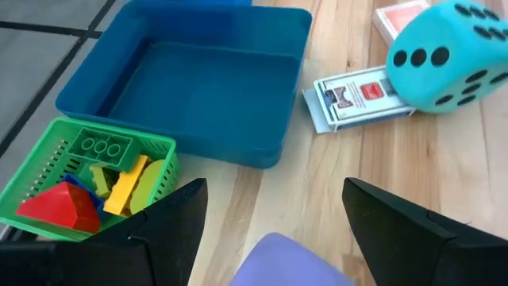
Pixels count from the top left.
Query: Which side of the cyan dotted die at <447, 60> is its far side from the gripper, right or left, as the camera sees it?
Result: right
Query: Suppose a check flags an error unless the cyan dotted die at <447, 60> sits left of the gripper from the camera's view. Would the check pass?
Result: no
